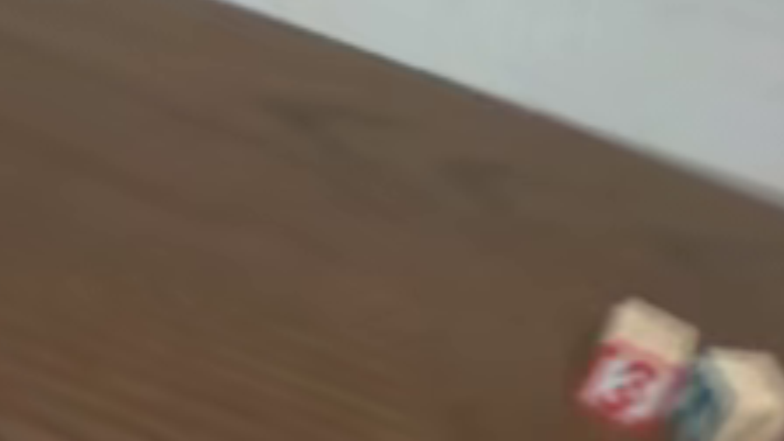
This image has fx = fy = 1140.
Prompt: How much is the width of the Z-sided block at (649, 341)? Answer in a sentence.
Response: The breadth of the Z-sided block at (649, 341) is about 3.1 cm.

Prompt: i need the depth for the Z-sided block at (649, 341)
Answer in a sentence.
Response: The Z-sided block at (649, 341) is at a depth of 41.0 cm.

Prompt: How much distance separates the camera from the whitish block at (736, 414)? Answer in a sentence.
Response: From the lens, the whitish block at (736, 414) is about 39.9 cm away.

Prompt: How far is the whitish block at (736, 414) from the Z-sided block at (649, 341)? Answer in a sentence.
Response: The segment joining the whitish block at (736, 414) and the Z-sided block at (649, 341) has a length of 4.0 cm.

